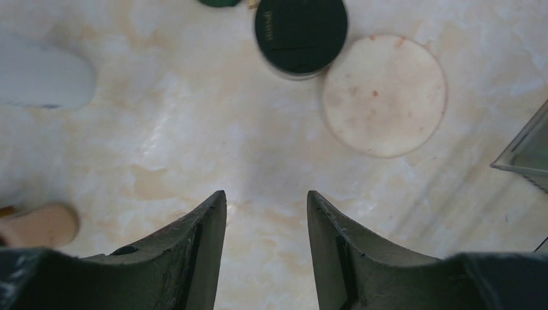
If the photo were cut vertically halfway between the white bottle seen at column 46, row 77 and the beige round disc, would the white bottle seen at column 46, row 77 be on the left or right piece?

left

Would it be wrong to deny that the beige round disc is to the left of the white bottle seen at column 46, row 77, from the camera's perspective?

no

